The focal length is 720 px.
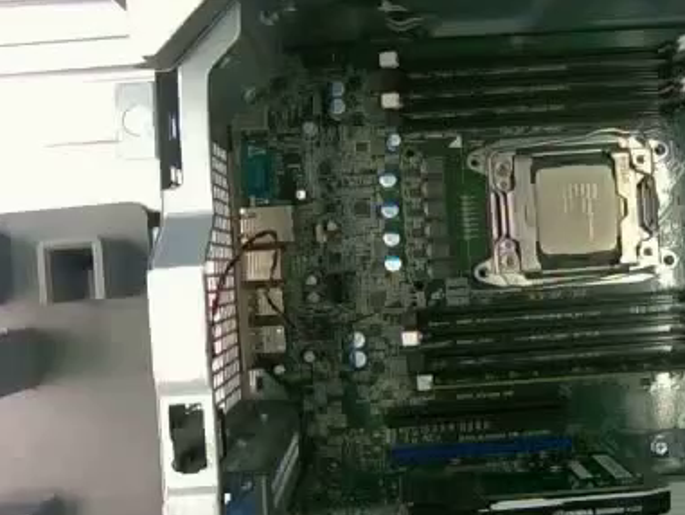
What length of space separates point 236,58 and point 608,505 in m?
0.23

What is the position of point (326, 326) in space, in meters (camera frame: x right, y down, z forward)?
(-0.007, 0.034, 0.355)

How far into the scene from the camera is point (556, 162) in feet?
1.14

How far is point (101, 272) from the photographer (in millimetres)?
338

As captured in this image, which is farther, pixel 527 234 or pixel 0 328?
pixel 0 328

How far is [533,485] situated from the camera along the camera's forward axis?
0.30 meters

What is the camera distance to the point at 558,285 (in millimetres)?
348

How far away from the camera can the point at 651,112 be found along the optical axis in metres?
0.35

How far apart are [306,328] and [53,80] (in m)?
0.19

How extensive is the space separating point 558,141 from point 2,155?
11.33 inches

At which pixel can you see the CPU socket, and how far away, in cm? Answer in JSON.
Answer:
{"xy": [570, 215], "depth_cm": 34.3}

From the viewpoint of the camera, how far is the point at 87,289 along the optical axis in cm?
37.0

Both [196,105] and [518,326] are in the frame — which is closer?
[196,105]

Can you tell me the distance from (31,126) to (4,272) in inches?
3.04

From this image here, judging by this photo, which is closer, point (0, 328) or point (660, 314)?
point (660, 314)

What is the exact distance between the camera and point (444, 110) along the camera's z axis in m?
0.35

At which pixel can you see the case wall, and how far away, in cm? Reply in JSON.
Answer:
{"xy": [195, 262], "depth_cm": 20.9}

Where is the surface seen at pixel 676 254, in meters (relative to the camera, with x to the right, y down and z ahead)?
(0.168, -0.001, 0.347)

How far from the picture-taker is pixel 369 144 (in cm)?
35.6
